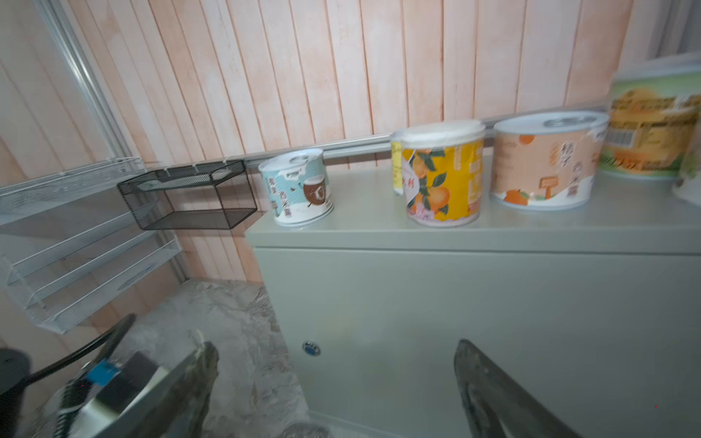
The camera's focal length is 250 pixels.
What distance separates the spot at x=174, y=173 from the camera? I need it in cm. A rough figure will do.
It's about 70 cm away.

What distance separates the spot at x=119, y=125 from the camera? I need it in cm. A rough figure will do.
It's about 74 cm away.

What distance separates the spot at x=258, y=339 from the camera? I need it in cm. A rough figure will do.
It's about 60 cm away.

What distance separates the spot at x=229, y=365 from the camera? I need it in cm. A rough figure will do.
It's about 55 cm away.

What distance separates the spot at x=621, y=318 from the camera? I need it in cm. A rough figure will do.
It's about 20 cm away.

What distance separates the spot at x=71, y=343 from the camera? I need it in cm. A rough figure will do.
It's about 66 cm away.

